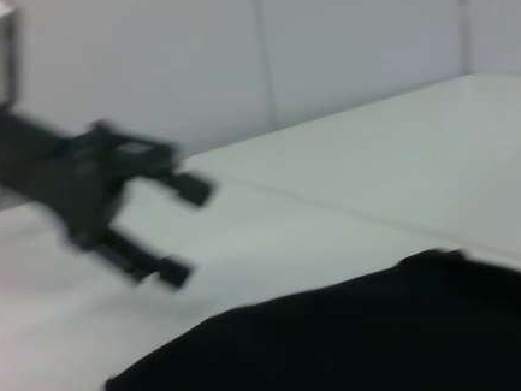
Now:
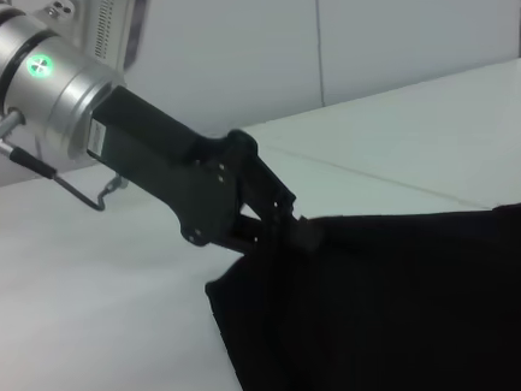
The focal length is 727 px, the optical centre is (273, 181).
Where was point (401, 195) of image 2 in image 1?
[341, 223]
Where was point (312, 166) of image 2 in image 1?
[255, 194]
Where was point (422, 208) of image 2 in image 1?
[361, 237]
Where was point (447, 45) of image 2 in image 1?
[392, 64]
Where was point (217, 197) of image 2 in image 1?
moved
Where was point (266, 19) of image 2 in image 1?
[210, 45]
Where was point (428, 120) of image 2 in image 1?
[373, 142]
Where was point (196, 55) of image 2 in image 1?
[139, 83]
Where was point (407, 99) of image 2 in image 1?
[354, 120]
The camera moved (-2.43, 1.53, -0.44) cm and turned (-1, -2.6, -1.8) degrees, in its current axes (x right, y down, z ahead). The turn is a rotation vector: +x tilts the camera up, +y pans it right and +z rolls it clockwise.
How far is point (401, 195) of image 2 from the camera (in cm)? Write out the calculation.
In image 1: (341, 223)
Lens distortion: small
Corrected for the turn = (341, 223) rotated by (1, 2.6, 1.8) degrees = (373, 213)
Shift in x = 373 - 401 = -28 px
Pixels from centre = 373 - 273 = 100 px
Depth = (focal length * move right - pixels from centre * move ahead) / shift = (727 * (-2.43) - 100 * (-0.44)) / (-28) = (-1766.61 - (-44)) / (-28) = -1722.61 / (-28) = 61.5 cm
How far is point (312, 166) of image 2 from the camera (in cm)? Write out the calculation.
In image 1: (255, 194)
Lens distortion: small
Corrected for the turn = (255, 194) rotated by (1, 2.6, 1.8) degrees = (288, 181)
Shift in x = 288 - 312 = -24 px
Pixels from centre = 288 - 273 = 15 px
Depth = (focal length * move right - pixels from centre * move ahead) / shift = (727 * (-2.43) - 15 * (-0.44)) / (-24) = (-1766.61 - (-6.6)) / (-24) = -1760.01 / (-24) = 73.3 cm
